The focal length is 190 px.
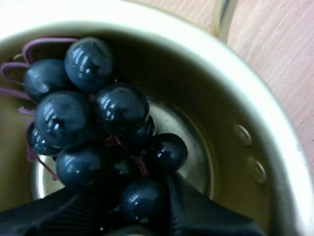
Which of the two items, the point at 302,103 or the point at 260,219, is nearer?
the point at 260,219

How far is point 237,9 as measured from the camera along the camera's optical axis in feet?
0.435

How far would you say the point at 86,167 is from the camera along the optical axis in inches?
2.76

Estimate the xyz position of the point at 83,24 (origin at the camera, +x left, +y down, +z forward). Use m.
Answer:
(0.026, -0.034, 0.067)

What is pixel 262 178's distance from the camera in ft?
0.232

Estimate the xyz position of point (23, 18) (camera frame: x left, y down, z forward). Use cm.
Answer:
(4.8, -3.6, 6.7)

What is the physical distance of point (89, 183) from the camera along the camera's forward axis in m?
0.072

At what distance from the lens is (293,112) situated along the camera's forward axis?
12.9 centimetres

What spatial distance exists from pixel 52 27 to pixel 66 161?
49 millimetres

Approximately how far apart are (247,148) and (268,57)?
0.089m

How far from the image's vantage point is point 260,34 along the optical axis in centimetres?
13.1

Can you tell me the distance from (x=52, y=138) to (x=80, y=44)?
0.110ft

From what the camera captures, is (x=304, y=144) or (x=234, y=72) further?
(x=304, y=144)

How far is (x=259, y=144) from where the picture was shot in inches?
2.58

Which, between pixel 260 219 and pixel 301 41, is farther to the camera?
pixel 301 41

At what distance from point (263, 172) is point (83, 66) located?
0.075 m

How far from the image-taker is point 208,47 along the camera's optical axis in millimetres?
61
